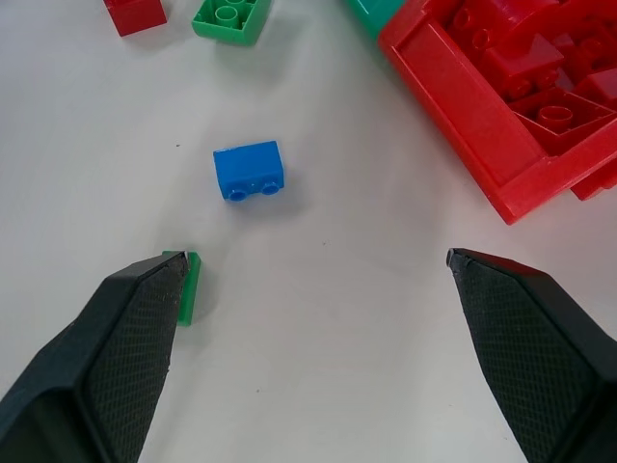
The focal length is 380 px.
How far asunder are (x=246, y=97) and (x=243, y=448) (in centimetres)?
17.8

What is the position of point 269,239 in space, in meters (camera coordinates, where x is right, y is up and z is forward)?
(-0.017, -0.004, 0.185)

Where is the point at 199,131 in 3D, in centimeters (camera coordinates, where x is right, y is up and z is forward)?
(-5.8, 5.5, 21.1)

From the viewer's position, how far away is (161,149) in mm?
207

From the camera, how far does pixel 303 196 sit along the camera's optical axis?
7.64 inches

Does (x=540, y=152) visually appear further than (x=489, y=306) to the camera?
Yes

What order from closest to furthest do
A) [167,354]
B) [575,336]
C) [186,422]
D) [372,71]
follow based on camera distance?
[575,336] < [167,354] < [186,422] < [372,71]

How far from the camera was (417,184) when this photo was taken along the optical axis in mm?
194

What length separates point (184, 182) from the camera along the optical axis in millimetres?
199

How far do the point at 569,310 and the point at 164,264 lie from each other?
8.1 cm

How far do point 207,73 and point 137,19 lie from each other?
5.4cm

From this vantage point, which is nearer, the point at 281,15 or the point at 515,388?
the point at 515,388

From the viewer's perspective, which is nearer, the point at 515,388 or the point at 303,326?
the point at 515,388

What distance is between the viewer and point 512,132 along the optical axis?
0.162 meters

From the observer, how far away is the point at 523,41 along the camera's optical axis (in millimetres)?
175

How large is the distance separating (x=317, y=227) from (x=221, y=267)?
0.050 m

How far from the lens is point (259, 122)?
213 mm

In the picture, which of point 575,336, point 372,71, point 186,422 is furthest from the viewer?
point 372,71

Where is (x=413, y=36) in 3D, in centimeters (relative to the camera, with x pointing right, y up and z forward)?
(5.4, 9.7, 18.8)

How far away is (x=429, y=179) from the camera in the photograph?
195 millimetres

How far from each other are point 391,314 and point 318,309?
0.107ft

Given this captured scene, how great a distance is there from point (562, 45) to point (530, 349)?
0.610ft

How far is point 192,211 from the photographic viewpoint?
0.629 ft
